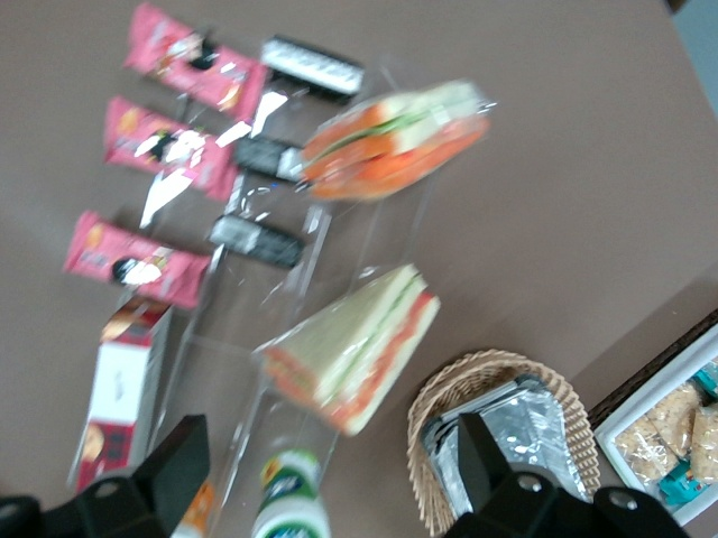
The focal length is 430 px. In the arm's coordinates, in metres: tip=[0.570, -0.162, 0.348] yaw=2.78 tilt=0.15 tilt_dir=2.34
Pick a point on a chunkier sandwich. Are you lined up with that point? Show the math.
Chunkier sandwich: pixel (338, 363)
Going straight down, the gripper lands at: (315, 258)
Offset right in the image ≈ 0.007 m
Offset up in the image ≈ -0.028 m
Image right, in the arm's axes = (cos(yaw), sin(yaw)) = (cos(2.78), sin(2.78)) = (-0.935, 0.354)
Image up, in the arm's axes = (-sin(yaw), cos(yaw)) = (-0.354, -0.935)
Move = offset right × image right + offset up × image up = 0.007 × (-0.935, 0.354) + (-0.028) × (-0.354, -0.935) = (0.003, 0.029) m
Target = tip + move = (0.570, -0.162) + (0.003, 0.029) = (0.573, -0.133) m
Length of the move = √(0.003² + 0.029²) = 0.029 m
Lined up (within 0.02 m)? 0.029 ≥ 0.02, so no
